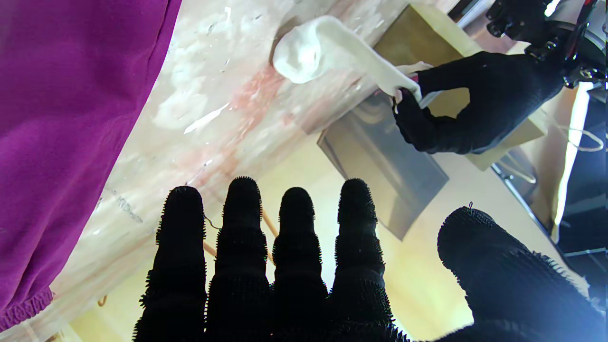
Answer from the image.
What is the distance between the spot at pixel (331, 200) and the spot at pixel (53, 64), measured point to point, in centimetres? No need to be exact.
64 centimetres.
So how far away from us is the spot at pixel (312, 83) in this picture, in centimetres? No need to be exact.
34 centimetres.
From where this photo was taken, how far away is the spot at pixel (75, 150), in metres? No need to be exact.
0.13 metres.
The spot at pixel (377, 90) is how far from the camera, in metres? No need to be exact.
0.89 metres.
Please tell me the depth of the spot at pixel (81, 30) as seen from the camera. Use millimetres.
94 millimetres.
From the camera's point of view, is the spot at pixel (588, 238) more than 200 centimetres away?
Yes.
